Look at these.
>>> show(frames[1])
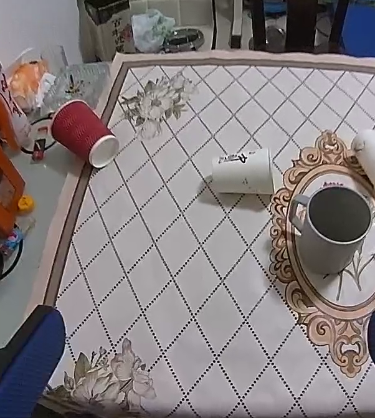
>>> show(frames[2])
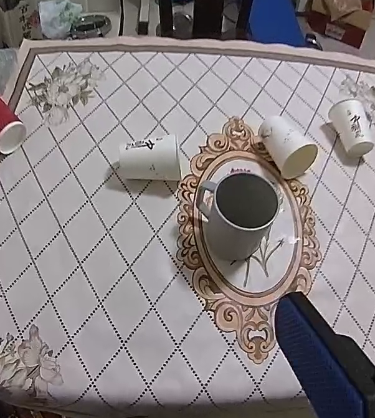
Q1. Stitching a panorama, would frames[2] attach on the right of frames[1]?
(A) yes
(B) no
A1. A

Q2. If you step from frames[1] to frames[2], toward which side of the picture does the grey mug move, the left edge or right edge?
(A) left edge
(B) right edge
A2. A

